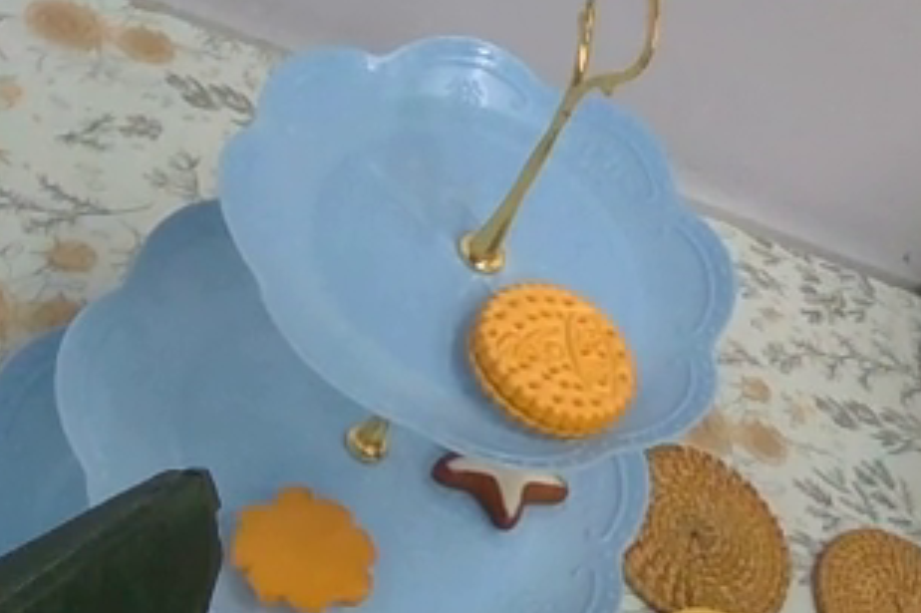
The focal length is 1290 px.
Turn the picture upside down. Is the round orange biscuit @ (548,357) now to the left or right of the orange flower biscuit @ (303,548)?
left
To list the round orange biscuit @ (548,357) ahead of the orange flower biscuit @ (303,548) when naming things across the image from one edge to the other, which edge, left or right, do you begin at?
right
